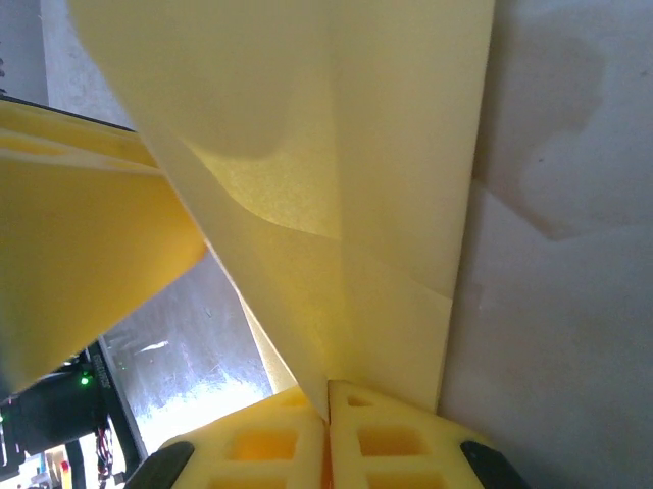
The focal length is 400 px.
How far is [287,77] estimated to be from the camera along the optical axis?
0.086 meters

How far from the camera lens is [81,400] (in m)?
0.355

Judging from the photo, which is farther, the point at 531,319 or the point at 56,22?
the point at 56,22

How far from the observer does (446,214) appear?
0.070 meters

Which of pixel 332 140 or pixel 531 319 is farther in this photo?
pixel 332 140

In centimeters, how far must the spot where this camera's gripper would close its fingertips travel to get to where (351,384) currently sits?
1.1

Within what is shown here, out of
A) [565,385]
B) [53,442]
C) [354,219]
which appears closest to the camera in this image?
[565,385]

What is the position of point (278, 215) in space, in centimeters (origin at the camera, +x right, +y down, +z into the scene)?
(-1.1, -0.8, 9.3)

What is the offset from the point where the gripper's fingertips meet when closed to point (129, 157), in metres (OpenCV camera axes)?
(-0.049, -0.058, 0.005)

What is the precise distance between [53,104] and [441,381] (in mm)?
495

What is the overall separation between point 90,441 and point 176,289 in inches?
11.24

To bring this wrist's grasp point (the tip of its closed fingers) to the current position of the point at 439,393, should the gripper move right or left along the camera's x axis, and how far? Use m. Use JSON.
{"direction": "right", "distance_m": 0.021}

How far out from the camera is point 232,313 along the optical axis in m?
0.146

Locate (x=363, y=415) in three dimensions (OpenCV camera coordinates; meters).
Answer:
(0.007, 0.030, 0.073)

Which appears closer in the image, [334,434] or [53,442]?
[334,434]

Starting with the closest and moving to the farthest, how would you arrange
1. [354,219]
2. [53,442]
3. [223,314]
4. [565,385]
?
[565,385]
[354,219]
[223,314]
[53,442]

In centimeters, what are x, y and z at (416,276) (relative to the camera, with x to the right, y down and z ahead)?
(1.7, 0.5, 7.6)

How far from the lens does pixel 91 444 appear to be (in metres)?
0.372

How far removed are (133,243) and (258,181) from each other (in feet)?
0.113

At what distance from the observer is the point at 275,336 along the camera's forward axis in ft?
0.282

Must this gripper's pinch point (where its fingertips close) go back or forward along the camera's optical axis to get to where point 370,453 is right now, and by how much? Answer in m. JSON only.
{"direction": "back", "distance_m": 0.022}

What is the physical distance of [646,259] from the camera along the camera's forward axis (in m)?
0.050

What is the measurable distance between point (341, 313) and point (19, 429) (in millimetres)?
378

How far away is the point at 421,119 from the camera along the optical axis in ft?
0.227

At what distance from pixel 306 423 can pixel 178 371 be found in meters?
0.155

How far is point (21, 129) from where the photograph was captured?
0.308 ft
